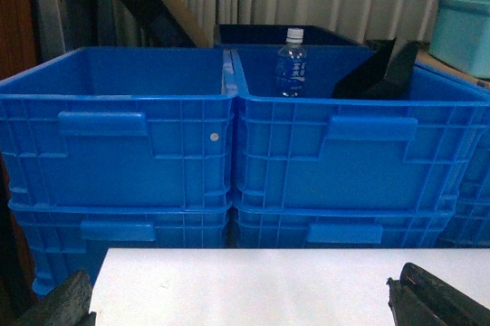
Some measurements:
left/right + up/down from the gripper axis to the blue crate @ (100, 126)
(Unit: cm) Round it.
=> 14 centimetres to the left; 7 centimetres down
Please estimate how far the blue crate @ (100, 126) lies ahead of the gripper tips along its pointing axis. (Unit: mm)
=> about 335 millimetres
